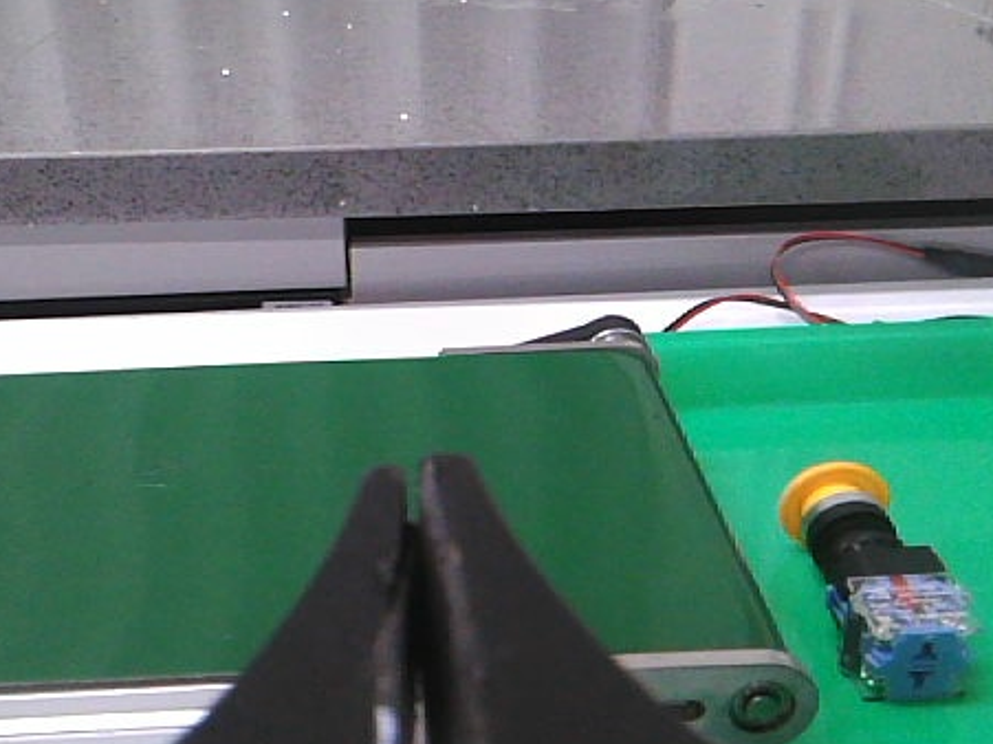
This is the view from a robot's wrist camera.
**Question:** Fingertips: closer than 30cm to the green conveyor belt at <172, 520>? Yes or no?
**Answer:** Yes.

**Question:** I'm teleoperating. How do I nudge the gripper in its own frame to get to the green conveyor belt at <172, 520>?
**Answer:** 7.3cm left, 11.5cm down, 17.1cm forward.

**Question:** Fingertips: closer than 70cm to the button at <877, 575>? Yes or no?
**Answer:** Yes.

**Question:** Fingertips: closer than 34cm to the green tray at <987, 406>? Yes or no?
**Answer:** No.

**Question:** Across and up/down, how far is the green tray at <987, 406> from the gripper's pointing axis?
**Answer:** 24.8cm right, 16.0cm down.

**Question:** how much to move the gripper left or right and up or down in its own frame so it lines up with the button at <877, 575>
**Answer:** 14.3cm right, 14.4cm down.

